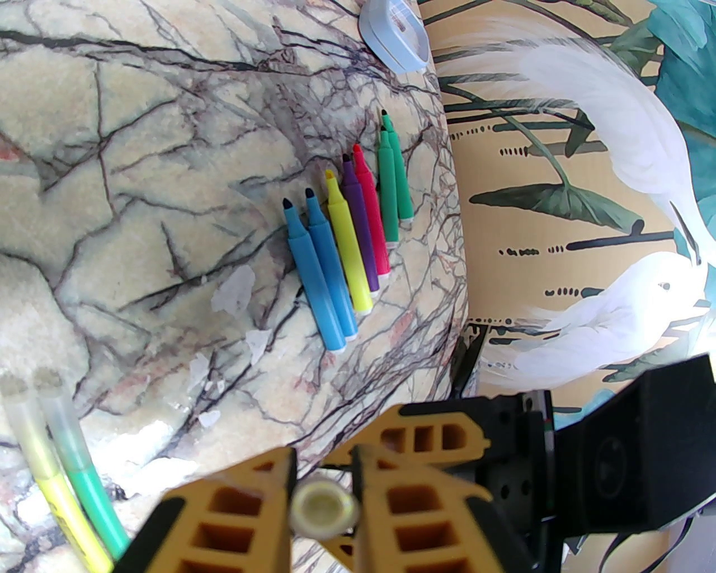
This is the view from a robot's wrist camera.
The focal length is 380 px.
Q: Find the depth of the pale pen cap at (324, 506). Give it in cm. Reply in plain English.
A: The pale pen cap at (324, 506) sits about 6.4 centimetres away.
Q: Say the depth of pixel (566, 450). Give it in cm. Reply in plain English.
A: 10.9 centimetres or so.
Q: What distance is there between pixel (257, 90) and the pale pen cap at (324, 506), in cm? Reply in plain English.
A: It's about 23.1 centimetres.
Q: Let me know the depth of pixel (547, 545). Give it in cm. Reply in plain English.
A: 8.9 centimetres from the camera.
Q: Given 6 centimetres, is pixel (351, 562) nearer the camera than that? Reply YES or NO.
A: NO
